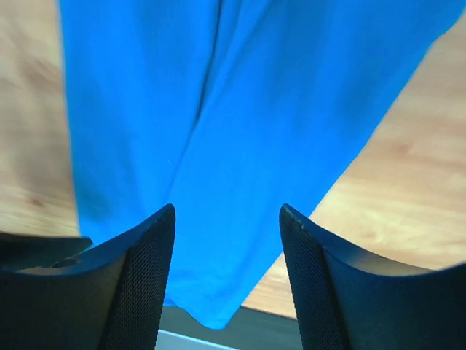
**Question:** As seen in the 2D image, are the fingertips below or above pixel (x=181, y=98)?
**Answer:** below

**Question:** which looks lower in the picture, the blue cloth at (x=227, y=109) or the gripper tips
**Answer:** the gripper tips

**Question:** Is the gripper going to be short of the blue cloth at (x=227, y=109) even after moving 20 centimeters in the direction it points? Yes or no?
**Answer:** no

